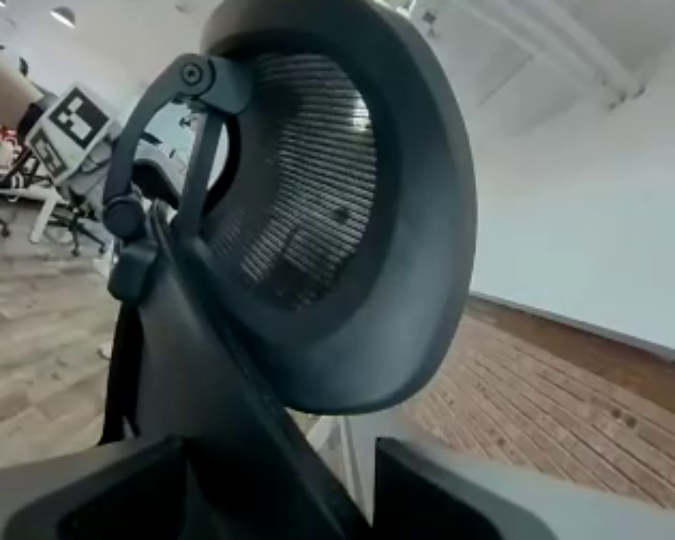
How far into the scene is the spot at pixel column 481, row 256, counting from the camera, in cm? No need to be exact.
It's about 223 cm away.
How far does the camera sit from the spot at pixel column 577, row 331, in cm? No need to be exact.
About 120 cm from the camera.
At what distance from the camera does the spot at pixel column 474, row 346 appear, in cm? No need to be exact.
188 cm or so.
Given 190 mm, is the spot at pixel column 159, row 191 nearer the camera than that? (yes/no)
No.
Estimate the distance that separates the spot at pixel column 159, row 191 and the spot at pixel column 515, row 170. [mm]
~2667 mm
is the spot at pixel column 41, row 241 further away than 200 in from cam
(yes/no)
No.
